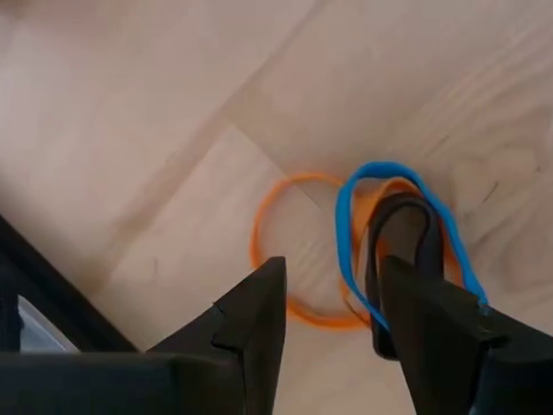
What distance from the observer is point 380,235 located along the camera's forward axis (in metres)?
0.123

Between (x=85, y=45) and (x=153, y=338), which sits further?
(x=153, y=338)

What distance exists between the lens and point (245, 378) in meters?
0.061

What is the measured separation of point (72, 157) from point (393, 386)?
0.170m

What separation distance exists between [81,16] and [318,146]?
0.107 metres

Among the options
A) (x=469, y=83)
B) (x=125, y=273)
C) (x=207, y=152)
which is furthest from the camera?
(x=125, y=273)

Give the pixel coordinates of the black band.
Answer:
[396, 235]

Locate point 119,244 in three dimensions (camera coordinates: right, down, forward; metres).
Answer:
(-0.072, 0.017, 0.174)

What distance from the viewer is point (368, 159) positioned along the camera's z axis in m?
0.131

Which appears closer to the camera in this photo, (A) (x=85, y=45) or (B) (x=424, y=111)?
(B) (x=424, y=111)

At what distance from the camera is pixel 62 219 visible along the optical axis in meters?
0.180

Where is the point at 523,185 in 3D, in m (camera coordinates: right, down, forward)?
(0.081, -0.007, 0.118)

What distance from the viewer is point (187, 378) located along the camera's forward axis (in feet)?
0.123

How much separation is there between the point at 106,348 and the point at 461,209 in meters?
0.166

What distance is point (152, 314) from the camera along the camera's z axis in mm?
179

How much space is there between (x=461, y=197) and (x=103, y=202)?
0.148 m

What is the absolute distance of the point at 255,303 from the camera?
0.073 meters

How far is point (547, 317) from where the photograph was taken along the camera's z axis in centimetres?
12.6
